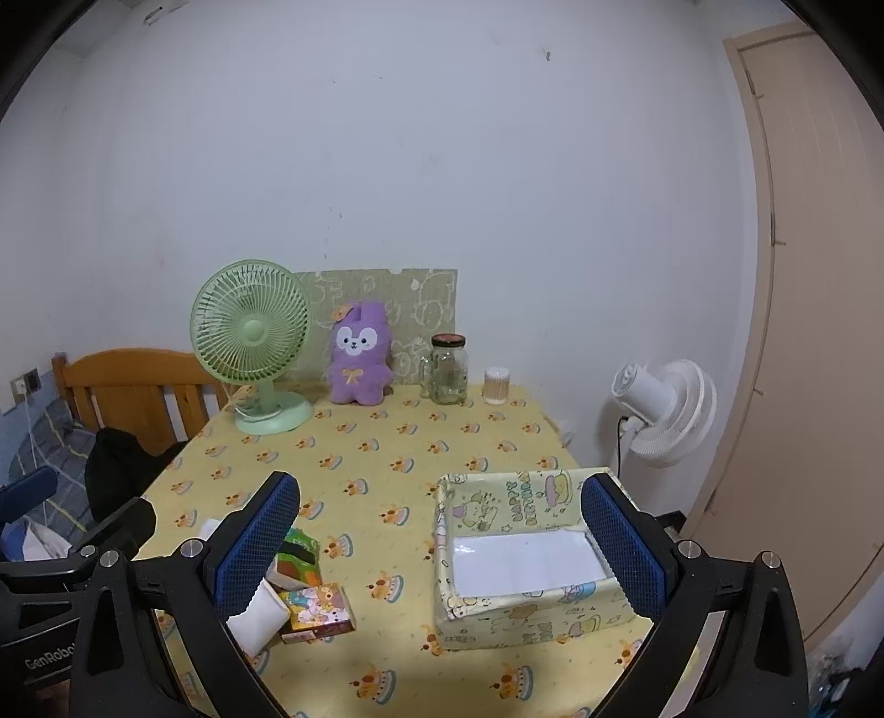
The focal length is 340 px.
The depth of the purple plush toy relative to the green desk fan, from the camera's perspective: farther.
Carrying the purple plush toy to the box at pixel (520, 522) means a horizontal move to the right in the frame.
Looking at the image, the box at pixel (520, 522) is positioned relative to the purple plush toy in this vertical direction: down.
